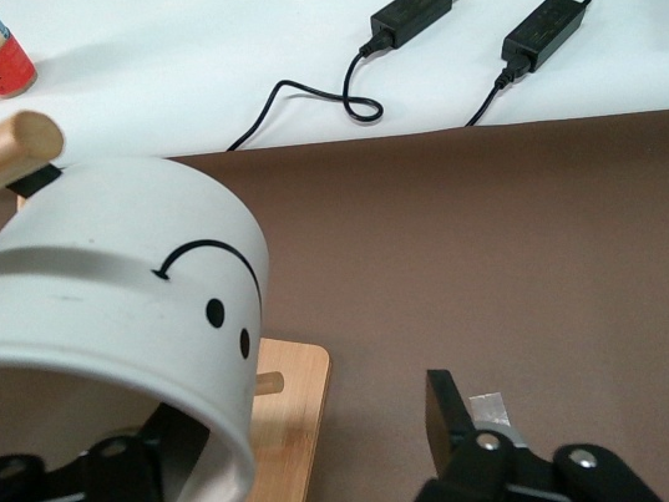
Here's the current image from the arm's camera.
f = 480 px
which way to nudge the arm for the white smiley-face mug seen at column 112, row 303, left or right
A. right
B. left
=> B
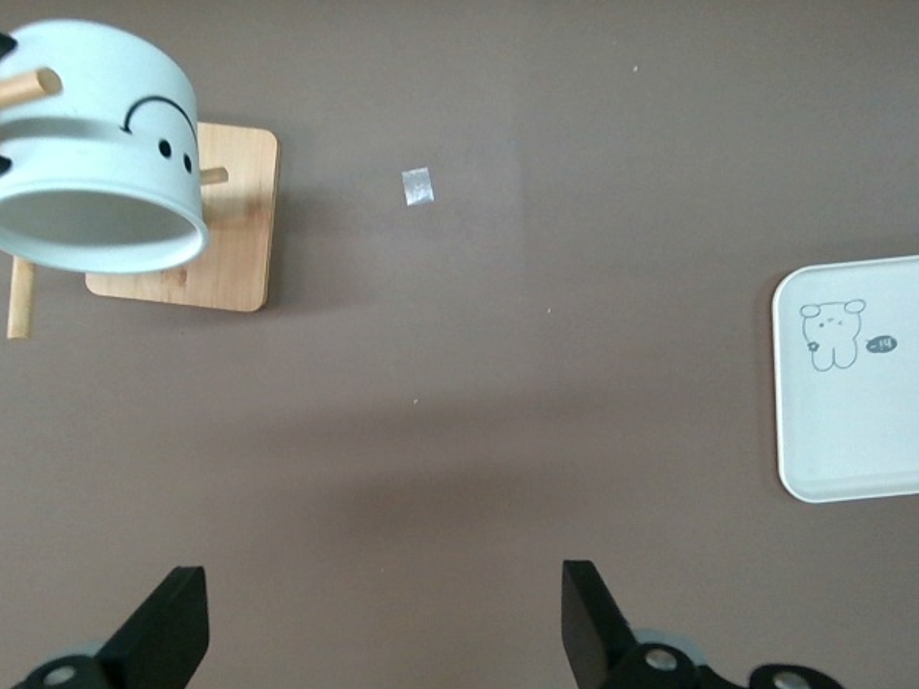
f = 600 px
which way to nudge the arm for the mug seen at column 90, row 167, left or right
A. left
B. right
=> A
